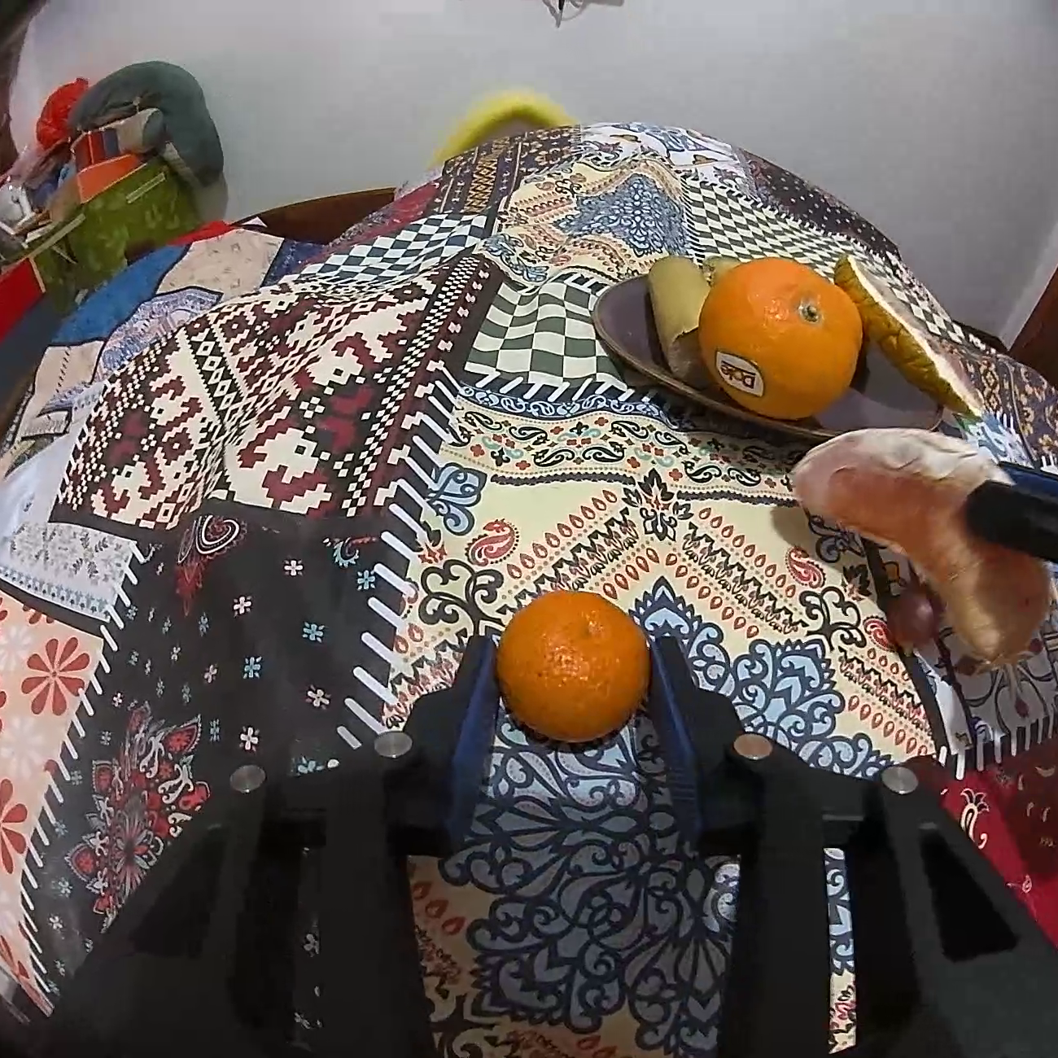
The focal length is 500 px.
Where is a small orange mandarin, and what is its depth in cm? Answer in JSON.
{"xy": [573, 662], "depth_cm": 10.5}
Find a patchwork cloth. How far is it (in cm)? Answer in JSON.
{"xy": [330, 422], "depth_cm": 16.5}
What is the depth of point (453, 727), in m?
0.084
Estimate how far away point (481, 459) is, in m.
0.172
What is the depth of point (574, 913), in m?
0.088
